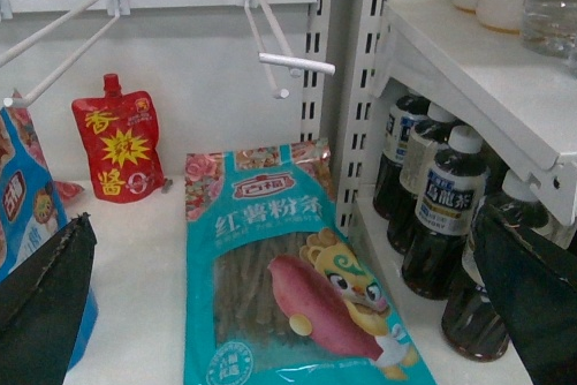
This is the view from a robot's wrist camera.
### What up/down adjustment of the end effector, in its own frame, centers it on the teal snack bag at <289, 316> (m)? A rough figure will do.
Down by 0.27 meters.

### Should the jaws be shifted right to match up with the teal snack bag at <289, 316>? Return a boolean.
True

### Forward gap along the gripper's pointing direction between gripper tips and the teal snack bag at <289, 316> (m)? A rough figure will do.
0.19 meters.

